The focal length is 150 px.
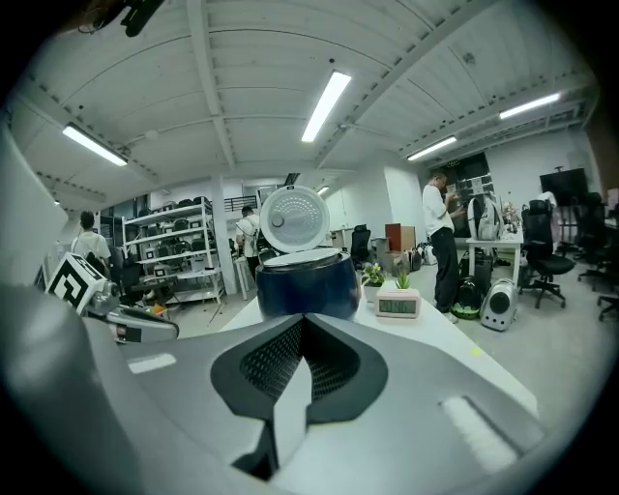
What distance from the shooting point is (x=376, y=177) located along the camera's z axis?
128.12 inches

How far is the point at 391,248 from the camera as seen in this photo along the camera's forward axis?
10.171ft

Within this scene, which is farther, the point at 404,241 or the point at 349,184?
the point at 349,184

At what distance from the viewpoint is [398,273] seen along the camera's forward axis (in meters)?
2.518

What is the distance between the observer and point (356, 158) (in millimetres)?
3415

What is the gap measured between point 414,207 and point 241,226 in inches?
158.34

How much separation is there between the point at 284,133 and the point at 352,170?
230.4 centimetres

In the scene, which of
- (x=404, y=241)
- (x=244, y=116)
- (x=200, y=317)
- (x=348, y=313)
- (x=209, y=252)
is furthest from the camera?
(x=404, y=241)

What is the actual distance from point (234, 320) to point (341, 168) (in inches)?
163.65

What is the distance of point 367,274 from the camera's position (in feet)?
1.680

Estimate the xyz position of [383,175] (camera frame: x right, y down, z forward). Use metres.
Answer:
(1.805, -1.596, 3.048)

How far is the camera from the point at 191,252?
2272 mm

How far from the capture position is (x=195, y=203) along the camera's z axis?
244.6 cm

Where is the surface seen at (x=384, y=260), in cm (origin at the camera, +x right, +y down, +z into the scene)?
(167.2, 37.5, 293.3)

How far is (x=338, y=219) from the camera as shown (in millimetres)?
5049

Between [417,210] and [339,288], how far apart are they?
4.238m

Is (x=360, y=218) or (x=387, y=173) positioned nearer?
(x=387, y=173)

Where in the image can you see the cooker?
[308, 282]
